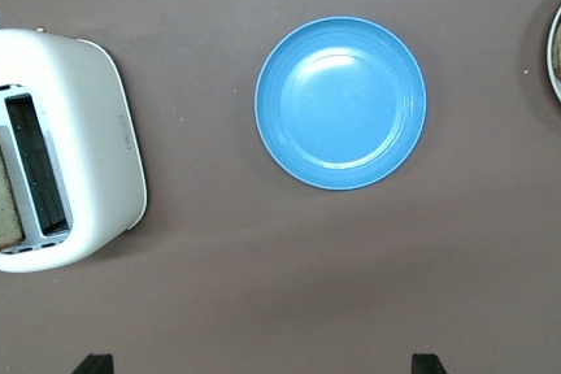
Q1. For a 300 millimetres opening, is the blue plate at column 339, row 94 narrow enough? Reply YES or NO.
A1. YES

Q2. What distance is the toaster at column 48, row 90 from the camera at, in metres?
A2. Close to 0.445 metres.

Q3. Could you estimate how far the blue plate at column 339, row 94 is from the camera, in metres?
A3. Roughly 0.599 metres.

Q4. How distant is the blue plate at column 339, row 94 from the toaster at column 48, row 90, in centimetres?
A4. That's roughly 31.3 centimetres.

